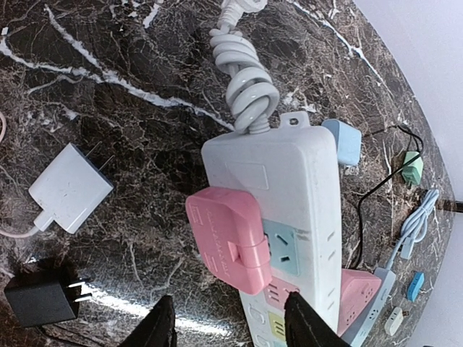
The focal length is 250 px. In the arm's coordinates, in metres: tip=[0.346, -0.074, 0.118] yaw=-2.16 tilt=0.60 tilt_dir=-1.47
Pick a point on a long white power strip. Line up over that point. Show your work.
Long white power strip: at (285, 165)
Where the gripper would land: (167, 238)
Gap right in the image ~ 0.030 m
Gap up in the image ~ 0.056 m
Image right, in the arm's axes = (cos(yaw), sin(yaw)) = (cos(-2.16), sin(-2.16)) = (-0.556, -0.831)
Image up, in the arm's axes = (-sin(yaw), cos(yaw)) = (0.831, -0.556)
Move = gap right * image right + gap up * image up = 0.030 * (-0.556, -0.831) + 0.056 * (0.831, -0.556) = (0.030, -0.056) m
Goal = tip + move = (0.346, -0.074) + (0.030, -0.056) = (0.376, -0.130) m
Length of the move = sqrt(0.030**2 + (-0.056)**2) = 0.064 m
Already lined up (within 0.02 m)? 0.064 >= 0.02, so no
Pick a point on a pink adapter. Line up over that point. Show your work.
Pink adapter: at (224, 215)
Where the gripper would land: (167, 238)
Gap right in the image ~ 0.014 m
Gap up in the image ~ 0.031 m
Image right, in the arm's axes = (cos(yaw), sin(yaw)) = (cos(-2.16), sin(-2.16)) = (-0.556, -0.831)
Image up, in the arm's axes = (-sin(yaw), cos(yaw)) = (0.831, -0.556)
Move = gap right * image right + gap up * image up = 0.014 * (-0.556, -0.831) + 0.031 * (0.831, -0.556) = (0.018, -0.029) m
Goal = tip + move = (0.346, -0.074) + (0.018, -0.029) = (0.364, -0.103) m
Length of the move = sqrt(0.018**2 + (-0.029)**2) = 0.034 m
Already lined up (within 0.02 m)? 0.034 >= 0.02, so no
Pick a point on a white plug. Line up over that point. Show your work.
White plug: at (71, 187)
Where the gripper would land: (167, 238)
Gap right in the image ~ -0.067 m
Gap up in the image ~ 0.046 m
Image right, in the arm's axes = (cos(yaw), sin(yaw)) = (cos(-2.16), sin(-2.16)) = (-0.556, -0.831)
Image up, in the arm's axes = (-sin(yaw), cos(yaw)) = (0.831, -0.556)
Move = gap right * image right + gap up * image up = -0.067 * (-0.556, -0.831) + 0.046 * (0.831, -0.556) = (0.075, 0.030) m
Goal = tip + move = (0.346, -0.074) + (0.075, 0.030) = (0.421, -0.044) m
Length of the move = sqrt(0.075**2 + 0.030**2) = 0.081 m
Already lined up (within 0.02 m)? 0.081 >= 0.02, so no
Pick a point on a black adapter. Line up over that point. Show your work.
Black adapter: at (44, 298)
Where the gripper would land: (167, 238)
Gap right in the image ~ -0.100 m
Gap up in the image ~ -0.028 m
Image right, in the arm's axes = (cos(yaw), sin(yaw)) = (cos(-2.16), sin(-2.16)) = (-0.556, -0.831)
Image up, in the arm's axes = (-sin(yaw), cos(yaw)) = (0.831, -0.556)
Move = gap right * image right + gap up * image up = -0.100 * (-0.556, -0.831) + (-0.028) * (0.831, -0.556) = (0.032, 0.099) m
Goal = tip + move = (0.346, -0.074) + (0.032, 0.099) = (0.378, 0.025) m
Length of the move = sqrt(0.032**2 + 0.099**2) = 0.104 m
Already lined up (within 0.02 m)? 0.104 >= 0.02, so no
